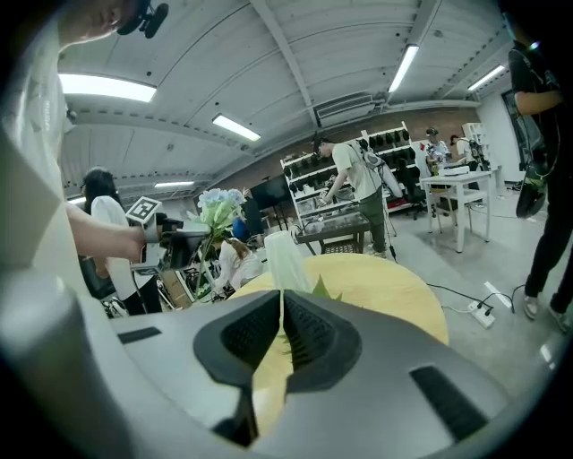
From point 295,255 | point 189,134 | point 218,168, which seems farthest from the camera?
point 218,168

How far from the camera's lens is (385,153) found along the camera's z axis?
228.6 centimetres

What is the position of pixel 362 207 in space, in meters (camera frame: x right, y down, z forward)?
(0.857, -0.203, 1.376)

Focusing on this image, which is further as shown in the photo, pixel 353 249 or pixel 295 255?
pixel 353 249

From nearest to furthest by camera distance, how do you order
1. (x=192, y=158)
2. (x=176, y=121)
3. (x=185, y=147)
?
1. (x=176, y=121)
2. (x=185, y=147)
3. (x=192, y=158)

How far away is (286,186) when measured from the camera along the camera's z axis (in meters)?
3.519

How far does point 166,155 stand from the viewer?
7.443 ft

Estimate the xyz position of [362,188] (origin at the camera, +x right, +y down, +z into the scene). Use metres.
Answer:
(0.833, -0.400, 1.318)

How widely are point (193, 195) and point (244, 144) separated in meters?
3.259

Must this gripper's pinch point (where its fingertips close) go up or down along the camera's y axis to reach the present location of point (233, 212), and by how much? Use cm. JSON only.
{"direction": "up", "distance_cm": 8.7}

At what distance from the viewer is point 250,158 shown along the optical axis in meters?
3.902

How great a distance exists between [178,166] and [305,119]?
11.795 feet

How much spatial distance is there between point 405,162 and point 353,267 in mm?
2752

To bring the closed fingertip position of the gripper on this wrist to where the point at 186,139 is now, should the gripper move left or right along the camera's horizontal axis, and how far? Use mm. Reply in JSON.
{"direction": "left", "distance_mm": 2007}

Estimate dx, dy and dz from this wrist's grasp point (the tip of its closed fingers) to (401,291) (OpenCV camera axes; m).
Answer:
(0.279, 0.100, 0.132)

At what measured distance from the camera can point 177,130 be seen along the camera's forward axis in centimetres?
164.9

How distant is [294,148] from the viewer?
11.324 ft

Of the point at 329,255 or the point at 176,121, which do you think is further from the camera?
the point at 176,121

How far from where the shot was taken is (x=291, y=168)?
3.060m

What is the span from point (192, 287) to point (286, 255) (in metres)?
2.491

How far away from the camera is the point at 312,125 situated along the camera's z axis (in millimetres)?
3113

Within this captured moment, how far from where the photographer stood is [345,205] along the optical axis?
2.909 meters

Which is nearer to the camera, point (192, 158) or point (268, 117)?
point (268, 117)

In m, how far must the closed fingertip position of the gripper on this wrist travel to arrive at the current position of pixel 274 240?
0.126

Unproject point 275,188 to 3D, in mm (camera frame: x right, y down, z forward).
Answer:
(-262, -1020, 3636)

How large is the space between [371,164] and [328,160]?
174.8cm

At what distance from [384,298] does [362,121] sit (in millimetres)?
4127
